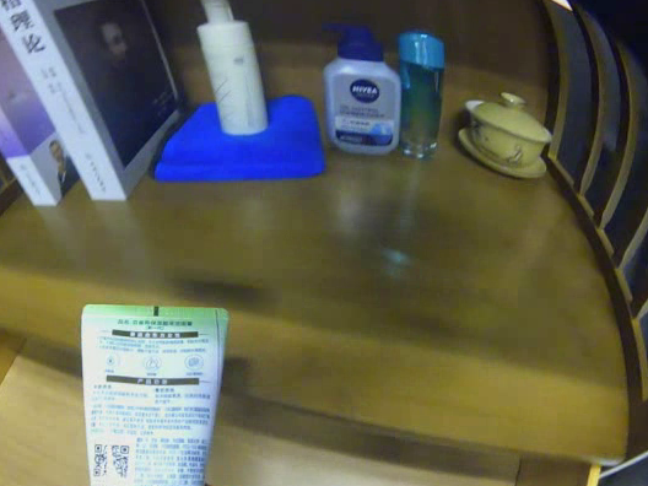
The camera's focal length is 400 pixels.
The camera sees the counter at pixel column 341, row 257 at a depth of two hundred sixty-one millimetres.
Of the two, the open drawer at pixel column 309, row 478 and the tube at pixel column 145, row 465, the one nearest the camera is the tube.
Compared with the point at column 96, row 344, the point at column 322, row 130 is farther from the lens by three hundred one millimetres.
